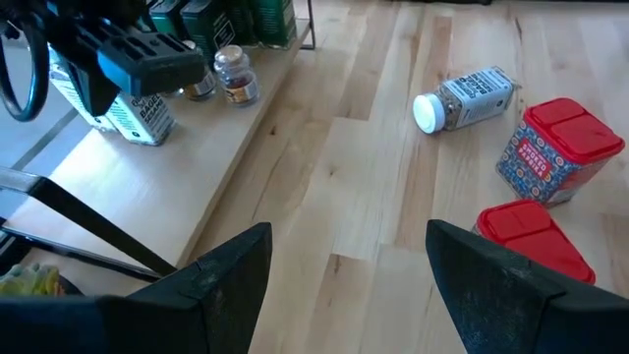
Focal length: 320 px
Query: Between the red lid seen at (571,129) and the image centre, which has the smaller pixel x-coordinate, the centre or the object?
Result: the centre
Query: If the red lid were nudged toward the picture's centre line, which way would it travel, left or right?
Result: left
